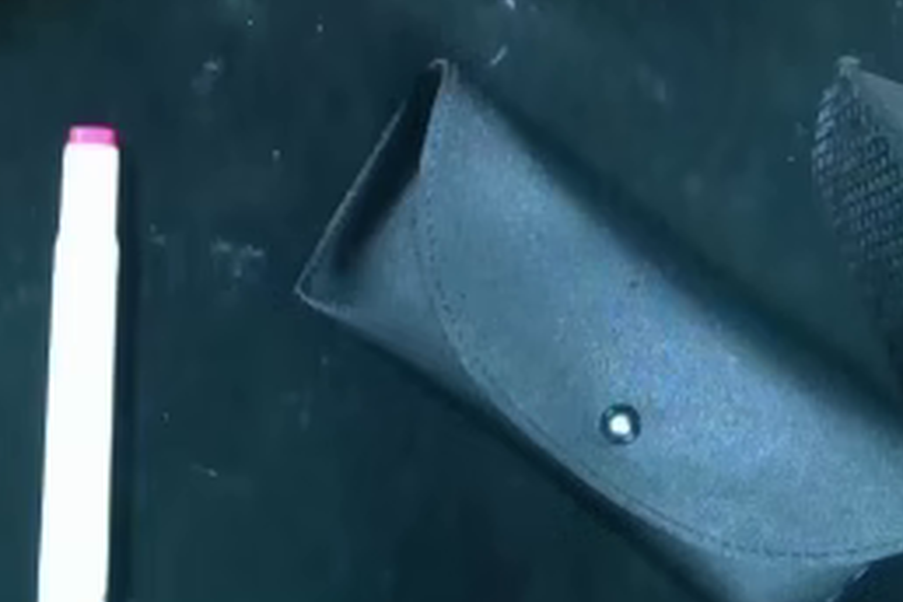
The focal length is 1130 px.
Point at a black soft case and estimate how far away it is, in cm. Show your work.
Pixel: (631, 376)
Edges: (366, 167), (873, 564)
Size in pixels = sqrt((873 - 366)**2 + (564 - 167)**2) = 644 px
Physical size ~ 15.7 cm
Distance from the camera = focal length * physical size / size in pixels = 1130 * 15.7 / 644 = 27.5 cm
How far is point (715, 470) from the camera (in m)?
0.270
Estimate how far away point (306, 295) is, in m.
0.297
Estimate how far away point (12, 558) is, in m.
0.280
